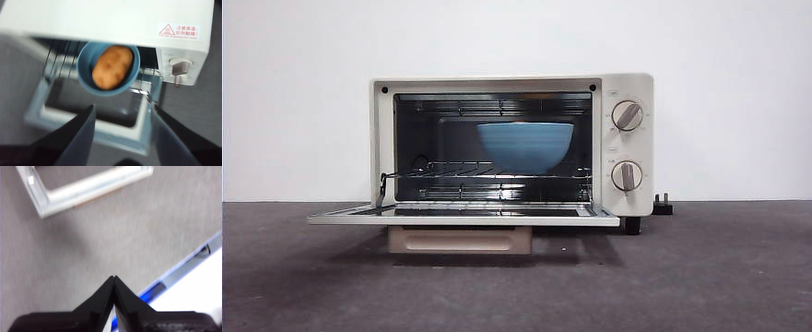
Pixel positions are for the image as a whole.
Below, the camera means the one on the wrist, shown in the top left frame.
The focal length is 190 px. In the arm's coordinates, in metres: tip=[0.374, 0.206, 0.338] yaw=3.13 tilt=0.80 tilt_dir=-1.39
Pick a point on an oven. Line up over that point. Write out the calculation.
Oven: pixel (104, 3)
Spot straight below the gripper: (151, 141)
Offset right in the picture ≈ -0.053 m
Offset up in the picture ≈ 0.191 m
Picture right, in the arm's axes = (cos(yaw), sin(yaw)) = (cos(3.13), sin(3.13)) = (-1.000, 0.012)
Picture up, in the arm's axes = (-sin(yaw), cos(yaw)) = (-0.012, -1.000)
Move = offset right × picture right + offset up × picture up = -0.053 × (-1.000, 0.012) + 0.191 × (-0.012, -1.000) = (0.051, -0.192) m
Goal = tip + move = (0.374, 0.206) + (0.051, -0.192) = (0.425, 0.014) m
Length of the move = √(0.051² + (-0.192)²) = 0.199 m
Already lined up (within 0.02 m)? 0.199 ≥ 0.02, so no
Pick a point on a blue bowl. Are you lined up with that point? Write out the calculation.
Blue bowl: pixel (82, 74)
Spot straight below the gripper: (151, 141)
Offset right in the picture ≈ -0.117 m
Offset up in the picture ≈ 0.111 m
Picture right, in the arm's axes = (cos(yaw), sin(yaw)) = (cos(3.13), sin(3.13)) = (-1.000, 0.012)
Picture up, in the arm's axes = (-sin(yaw), cos(yaw)) = (-0.012, -1.000)
Move = offset right × picture right + offset up × picture up = -0.117 × (-1.000, 0.012) + 0.111 × (-0.012, -1.000) = (0.116, -0.112) m
Goal = tip + move = (0.374, 0.206) + (0.116, -0.112) = (0.490, 0.094) m
Length of the move = √(0.116² + (-0.112)²) = 0.161 m
Lined up (within 0.02 m)? 0.161 ≥ 0.02, so no
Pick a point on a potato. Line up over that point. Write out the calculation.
Potato: pixel (112, 66)
Spot straight below the gripper: (151, 141)
Offset right in the picture ≈ -0.056 m
Offset up in the picture ≈ 0.115 m
Picture right, in the arm's axes = (cos(yaw), sin(yaw)) = (cos(3.13), sin(3.13)) = (-1.000, 0.012)
Picture up, in the arm's axes = (-sin(yaw), cos(yaw)) = (-0.012, -1.000)
Move = offset right × picture right + offset up × picture up = -0.056 × (-1.000, 0.012) + 0.115 × (-0.012, -1.000) = (0.055, -0.116) m
Goal = tip + move = (0.374, 0.206) + (0.055, -0.116) = (0.429, 0.090) m
Length of the move = √(0.055² + (-0.116)²) = 0.128 m
Already lined up (within 0.02 m)? 0.128 ≥ 0.02, so no
